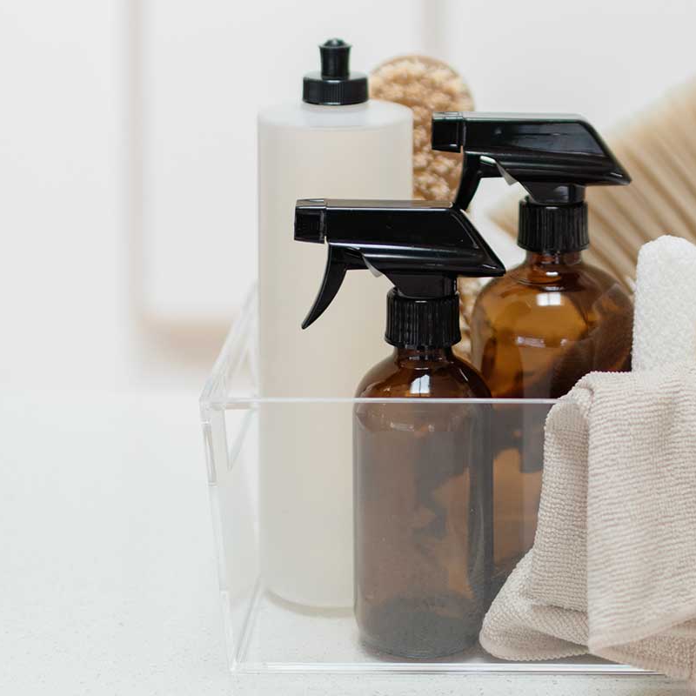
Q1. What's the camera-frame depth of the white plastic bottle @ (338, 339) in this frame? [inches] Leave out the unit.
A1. 36.5

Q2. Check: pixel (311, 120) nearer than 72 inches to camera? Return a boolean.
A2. True

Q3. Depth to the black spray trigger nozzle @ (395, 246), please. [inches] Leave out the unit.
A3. 33.7

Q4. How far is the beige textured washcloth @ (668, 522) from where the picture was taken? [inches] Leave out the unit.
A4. 32.9

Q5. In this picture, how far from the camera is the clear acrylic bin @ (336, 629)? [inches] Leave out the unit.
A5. 37.1

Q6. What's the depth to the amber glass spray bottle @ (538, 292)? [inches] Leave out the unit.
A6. 36.1

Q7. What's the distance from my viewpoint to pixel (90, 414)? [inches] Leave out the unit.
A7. 49.2

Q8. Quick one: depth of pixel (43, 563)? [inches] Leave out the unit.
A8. 40.6

